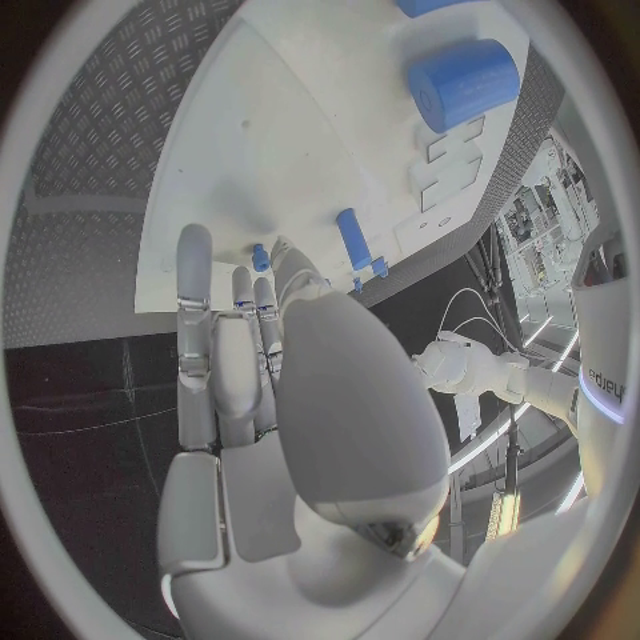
does pixel (386, 135) sit further than 4cm away from the lens Yes
Using depth, how far is pixel (375, 232) from pixel (300, 187)? Give it in cm. Leave out the unit. 12.3
Depth-wise, which is further back, pixel (403, 204) or pixel (300, 187)? pixel (403, 204)
Which of pixel (168, 182) or pixel (375, 232) is the shorter distance from the camera? pixel (168, 182)
